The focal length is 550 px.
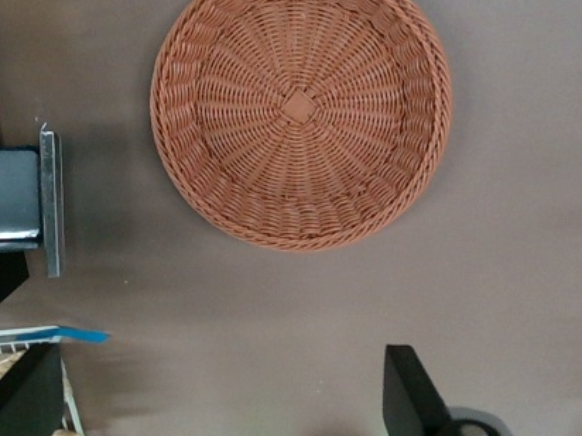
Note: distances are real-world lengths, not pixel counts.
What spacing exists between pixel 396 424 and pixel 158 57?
0.456 metres

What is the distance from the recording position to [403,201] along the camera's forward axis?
56.1cm

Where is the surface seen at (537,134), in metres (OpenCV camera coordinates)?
(0.262, -0.089, 0.587)

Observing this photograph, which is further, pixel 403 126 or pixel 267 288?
pixel 267 288

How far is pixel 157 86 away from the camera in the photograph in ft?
1.723

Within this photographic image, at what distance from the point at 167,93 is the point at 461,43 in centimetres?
30.3

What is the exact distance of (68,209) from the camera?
63.8 centimetres

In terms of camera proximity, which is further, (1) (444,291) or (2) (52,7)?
(1) (444,291)

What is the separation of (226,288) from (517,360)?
14.39 inches

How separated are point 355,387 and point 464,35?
44.2 cm

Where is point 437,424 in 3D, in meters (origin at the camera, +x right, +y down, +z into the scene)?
(0.030, 0.042, 0.117)

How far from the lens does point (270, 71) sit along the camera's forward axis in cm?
55.6

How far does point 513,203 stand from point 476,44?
0.182 m

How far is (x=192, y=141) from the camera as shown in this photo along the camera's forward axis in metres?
0.574

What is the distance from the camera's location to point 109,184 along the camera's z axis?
24.57 inches

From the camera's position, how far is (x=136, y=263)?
0.661 meters

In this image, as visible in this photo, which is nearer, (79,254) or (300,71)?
(300,71)

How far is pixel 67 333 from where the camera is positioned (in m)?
0.689

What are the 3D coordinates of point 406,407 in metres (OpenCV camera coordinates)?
(0.026, 0.042, 0.128)

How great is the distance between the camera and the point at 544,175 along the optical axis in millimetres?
604

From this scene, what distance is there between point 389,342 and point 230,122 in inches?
13.09

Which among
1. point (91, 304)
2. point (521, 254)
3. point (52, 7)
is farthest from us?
point (91, 304)

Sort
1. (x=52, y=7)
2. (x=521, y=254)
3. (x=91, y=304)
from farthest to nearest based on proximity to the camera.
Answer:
(x=91, y=304) → (x=521, y=254) → (x=52, y=7)
